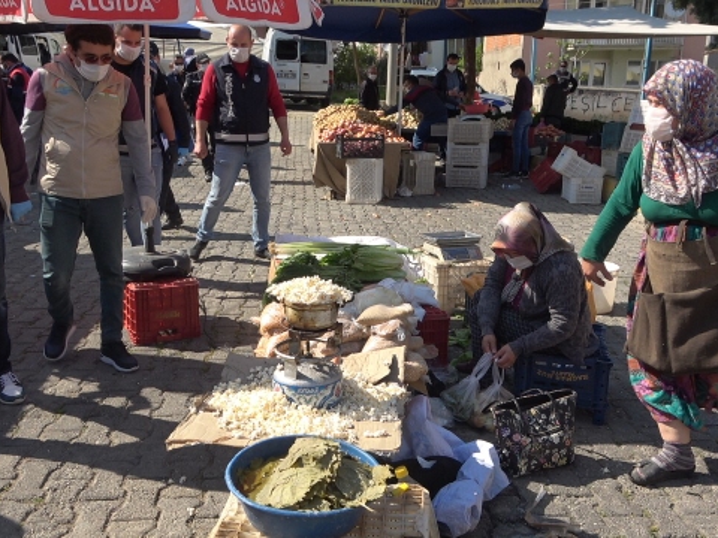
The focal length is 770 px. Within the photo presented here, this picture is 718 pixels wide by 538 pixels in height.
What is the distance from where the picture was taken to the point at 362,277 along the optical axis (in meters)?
5.54

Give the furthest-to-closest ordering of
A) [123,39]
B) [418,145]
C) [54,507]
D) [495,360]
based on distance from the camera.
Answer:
[418,145] → [123,39] → [495,360] → [54,507]

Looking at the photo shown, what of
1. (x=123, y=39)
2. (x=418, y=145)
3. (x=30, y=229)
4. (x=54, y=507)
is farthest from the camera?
(x=418, y=145)

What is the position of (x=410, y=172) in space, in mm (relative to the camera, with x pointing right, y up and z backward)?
(783, 1467, -11711)

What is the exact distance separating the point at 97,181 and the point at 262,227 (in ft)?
10.1

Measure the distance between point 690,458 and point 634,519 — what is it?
1.66 ft

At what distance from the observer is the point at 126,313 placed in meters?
5.46

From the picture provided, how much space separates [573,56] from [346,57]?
10983 mm

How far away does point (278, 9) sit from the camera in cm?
516

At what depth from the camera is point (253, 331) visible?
5.76 m

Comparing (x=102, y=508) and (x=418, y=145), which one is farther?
(x=418, y=145)

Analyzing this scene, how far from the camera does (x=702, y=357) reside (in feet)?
11.5

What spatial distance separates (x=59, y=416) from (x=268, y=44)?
79.1ft

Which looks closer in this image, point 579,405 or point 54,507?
point 54,507

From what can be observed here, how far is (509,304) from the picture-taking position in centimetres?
464

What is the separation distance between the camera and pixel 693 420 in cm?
370

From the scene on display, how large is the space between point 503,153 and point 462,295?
8.20 meters

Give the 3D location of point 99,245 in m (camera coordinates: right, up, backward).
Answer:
(-1.59, 0.14, -4.67)

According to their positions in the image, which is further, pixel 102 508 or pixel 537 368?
pixel 537 368

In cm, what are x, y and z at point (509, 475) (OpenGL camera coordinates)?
(75, -103, -383)

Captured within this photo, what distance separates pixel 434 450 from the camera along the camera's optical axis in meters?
3.73

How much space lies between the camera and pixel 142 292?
206 inches

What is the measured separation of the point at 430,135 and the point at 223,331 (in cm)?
835
